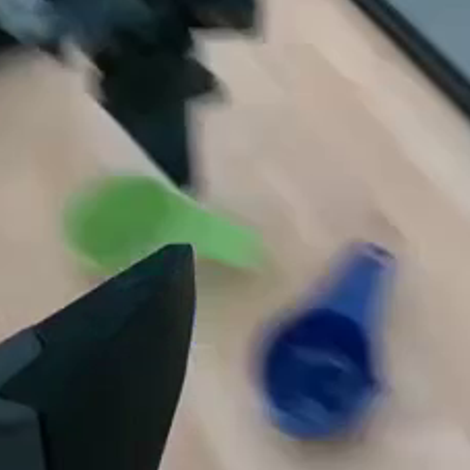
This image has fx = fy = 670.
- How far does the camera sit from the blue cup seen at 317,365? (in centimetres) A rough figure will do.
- 42 centimetres
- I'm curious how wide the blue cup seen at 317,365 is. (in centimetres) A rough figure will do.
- 6 centimetres
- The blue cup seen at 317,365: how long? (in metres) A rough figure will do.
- 0.10 metres
